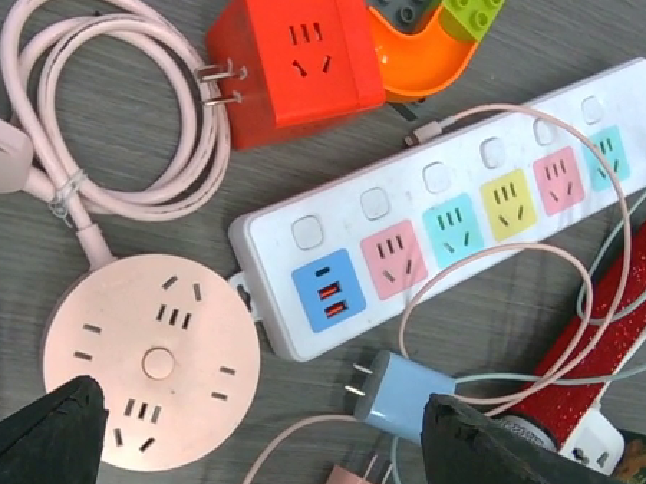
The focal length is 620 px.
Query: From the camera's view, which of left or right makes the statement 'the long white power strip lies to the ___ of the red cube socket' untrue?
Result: left
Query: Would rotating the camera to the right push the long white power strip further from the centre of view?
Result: no
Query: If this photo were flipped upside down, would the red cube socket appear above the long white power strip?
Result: no
